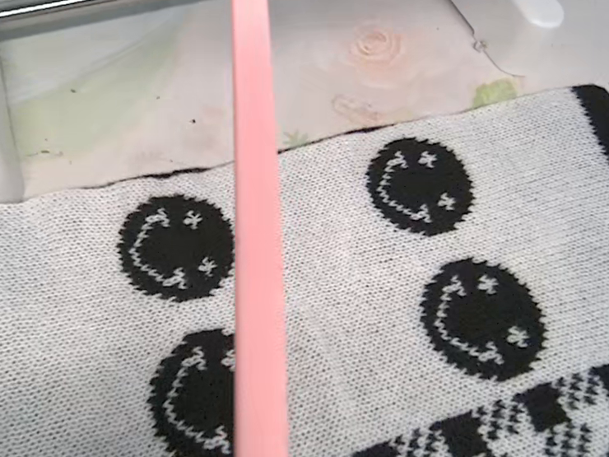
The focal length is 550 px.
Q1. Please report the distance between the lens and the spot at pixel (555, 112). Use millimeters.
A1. 356 millimeters

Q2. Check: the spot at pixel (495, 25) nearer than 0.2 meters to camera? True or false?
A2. false

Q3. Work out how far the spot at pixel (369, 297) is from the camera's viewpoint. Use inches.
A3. 11.2 inches

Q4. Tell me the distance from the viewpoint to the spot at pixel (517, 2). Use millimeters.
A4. 378 millimeters

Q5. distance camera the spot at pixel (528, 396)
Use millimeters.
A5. 274 millimeters

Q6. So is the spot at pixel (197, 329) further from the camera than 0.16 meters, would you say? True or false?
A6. true

